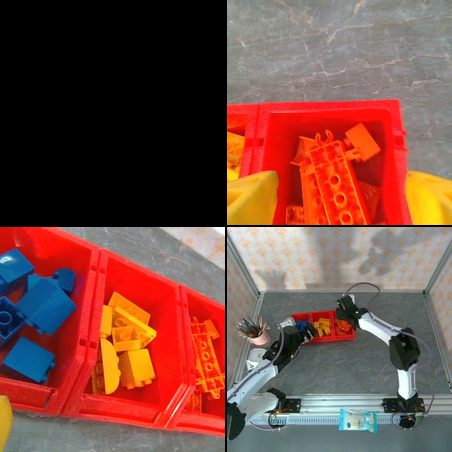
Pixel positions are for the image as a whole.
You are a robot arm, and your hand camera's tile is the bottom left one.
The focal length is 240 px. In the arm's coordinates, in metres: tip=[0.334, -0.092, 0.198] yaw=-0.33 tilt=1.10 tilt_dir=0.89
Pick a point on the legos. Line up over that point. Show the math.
Legos: at (45, 301)
Where the gripper would land: (21, 438)
Error right in the picture ~ -0.019 m, ignoring height (the point only appears right of the landing spot because of the viewpoint)
Error up in the picture ~ 0.104 m
Picture right, in the arm's axes = (cos(yaw), sin(yaw)) = (cos(-0.33), sin(-0.33)) = (0.946, -0.324)
Picture up, in the arm's axes = (-sin(yaw), cos(yaw)) = (0.324, 0.946)
Move = error right * picture right + error up * picture up = -0.019 * (0.946, -0.324) + 0.104 * (0.324, 0.946) = (0.016, 0.105) m
Goal = tip + move = (0.334, -0.092) + (0.016, 0.105) = (0.350, 0.013) m
Distance to move = sqrt(0.016**2 + 0.105**2) = 0.106 m
Lined up before the move (within 0.02 m)? 0.106 >= 0.02, so no
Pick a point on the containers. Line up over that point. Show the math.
Containers: at (116, 409)
Where the gripper would land: (21, 438)
Error right in the picture ~ 0.080 m
Error up in the picture ~ 0.028 m
Picture right, in the arm's axes = (cos(yaw), sin(yaw)) = (cos(-0.33), sin(-0.33)) = (0.946, -0.324)
Picture up, in the arm's axes = (-sin(yaw), cos(yaw)) = (0.324, 0.946)
Move = error right * picture right + error up * picture up = 0.080 * (0.946, -0.324) + 0.028 * (0.324, 0.946) = (0.085, 0.001) m
Goal = tip + move = (0.334, -0.092) + (0.085, 0.001) = (0.419, -0.091) m
Distance to move = sqrt(0.085**2 + 0.001**2) = 0.085 m
Lined up before the move (within 0.02 m)? 0.085 >= 0.02, so no
